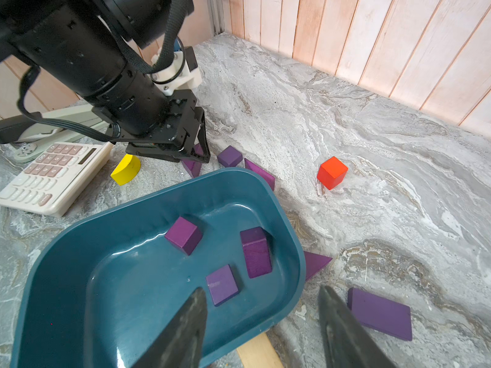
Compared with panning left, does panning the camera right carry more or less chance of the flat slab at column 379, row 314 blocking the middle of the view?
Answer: More
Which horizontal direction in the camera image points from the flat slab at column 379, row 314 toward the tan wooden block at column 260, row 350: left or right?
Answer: Left
